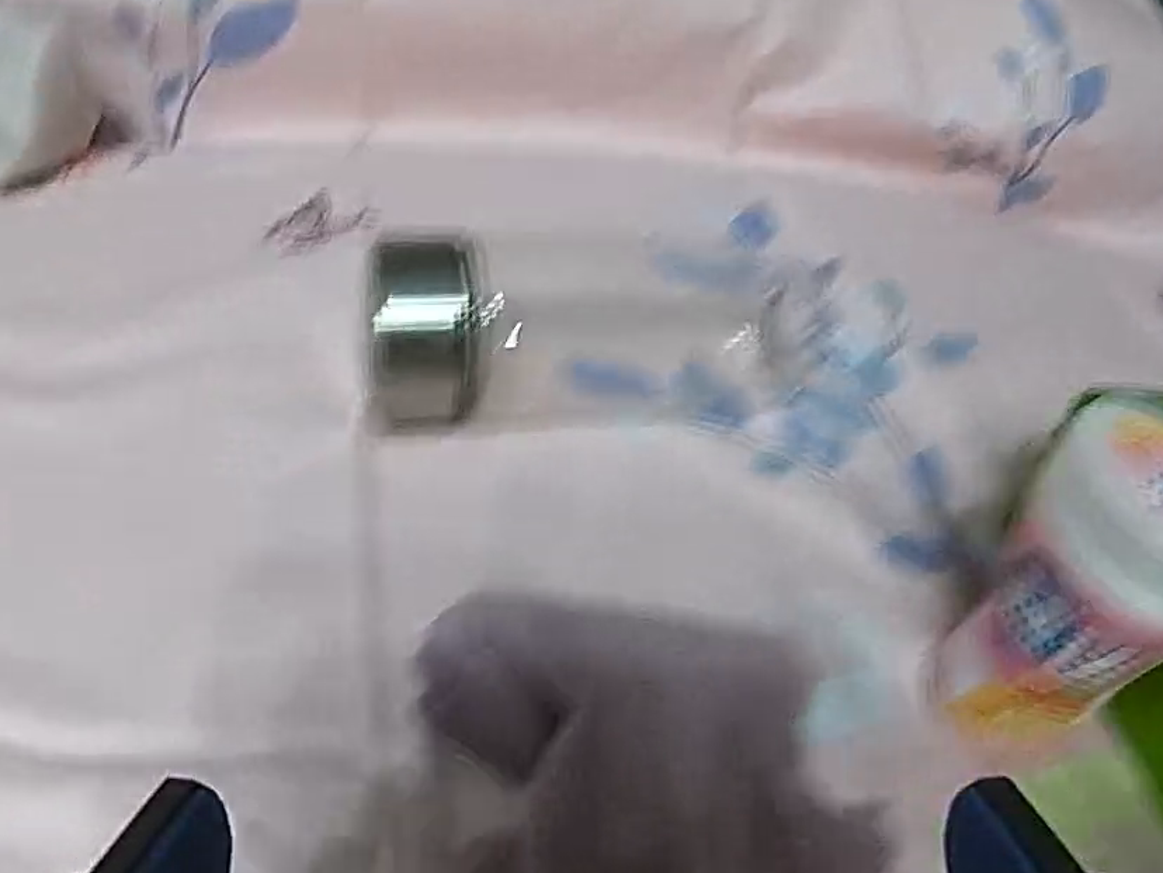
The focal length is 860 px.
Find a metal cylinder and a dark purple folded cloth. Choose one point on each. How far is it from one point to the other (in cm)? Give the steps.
Metal cylinder: at (427, 332), depth ~ 25.6 cm
Dark purple folded cloth: at (636, 818), depth ~ 17.6 cm
Gap in the image plane ~ 13.7 cm
Depth gap = 25.6 - 17.6 = 8.0 cm
Distance = sqrt(gap in the image plane**2 + depth gap**2) = sqrt(13.7**2 + 8.0**2) = 15.9 cm
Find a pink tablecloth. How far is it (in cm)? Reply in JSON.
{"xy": [62, 522], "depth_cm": 23.9}
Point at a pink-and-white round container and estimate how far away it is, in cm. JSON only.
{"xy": [1101, 564], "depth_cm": 17.8}
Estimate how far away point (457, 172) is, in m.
0.432
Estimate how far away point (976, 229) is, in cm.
50.1
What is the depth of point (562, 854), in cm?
17.2
